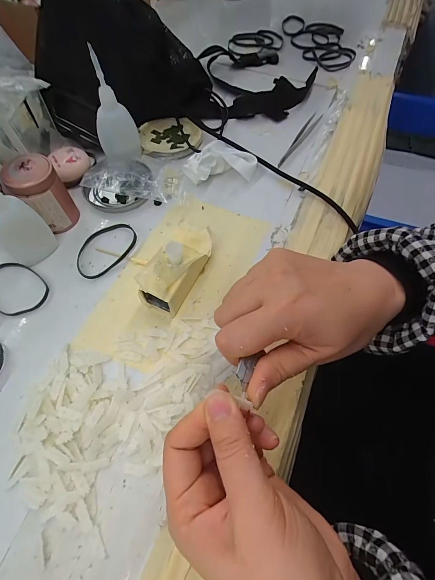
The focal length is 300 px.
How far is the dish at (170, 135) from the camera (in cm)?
38.6
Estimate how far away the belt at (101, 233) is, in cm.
30.3
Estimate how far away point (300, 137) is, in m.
0.39
